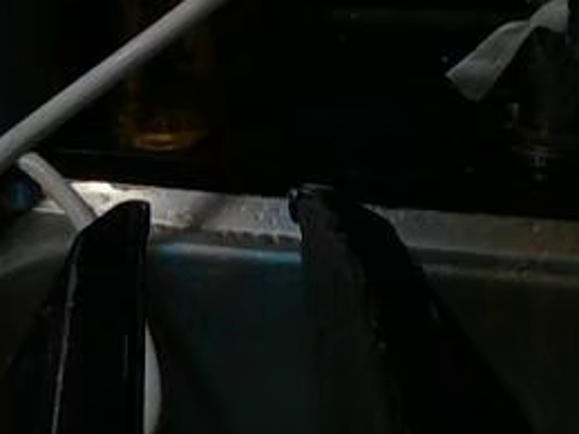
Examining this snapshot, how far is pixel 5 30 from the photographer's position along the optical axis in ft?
1.331

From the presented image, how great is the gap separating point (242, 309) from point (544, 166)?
157 mm

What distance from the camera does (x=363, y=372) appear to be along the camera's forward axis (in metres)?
0.082

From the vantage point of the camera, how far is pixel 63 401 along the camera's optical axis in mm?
72

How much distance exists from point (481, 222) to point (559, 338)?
0.058m

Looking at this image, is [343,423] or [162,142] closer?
[343,423]

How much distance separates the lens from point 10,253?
422 millimetres

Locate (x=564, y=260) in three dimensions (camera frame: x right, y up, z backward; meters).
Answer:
(0.118, -0.017, -0.412)

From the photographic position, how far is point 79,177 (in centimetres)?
44.7

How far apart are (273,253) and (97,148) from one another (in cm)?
11.0

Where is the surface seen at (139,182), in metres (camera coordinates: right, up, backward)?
(-0.074, 0.017, -0.445)

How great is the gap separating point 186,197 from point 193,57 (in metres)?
0.072

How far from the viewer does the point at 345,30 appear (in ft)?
1.611

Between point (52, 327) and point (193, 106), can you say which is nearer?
point (52, 327)

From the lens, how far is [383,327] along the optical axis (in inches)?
3.24

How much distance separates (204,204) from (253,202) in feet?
0.079

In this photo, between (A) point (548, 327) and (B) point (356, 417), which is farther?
(A) point (548, 327)

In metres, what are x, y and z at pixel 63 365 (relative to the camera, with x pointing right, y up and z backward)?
(-0.019, -0.013, -0.075)

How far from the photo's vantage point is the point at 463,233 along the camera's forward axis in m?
0.423

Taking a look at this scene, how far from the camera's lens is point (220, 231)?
430 mm

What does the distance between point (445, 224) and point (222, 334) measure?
117 mm

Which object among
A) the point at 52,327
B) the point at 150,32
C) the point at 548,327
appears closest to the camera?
the point at 52,327

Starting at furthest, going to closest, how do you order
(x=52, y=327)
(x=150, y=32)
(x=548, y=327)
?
(x=548, y=327) → (x=150, y=32) → (x=52, y=327)
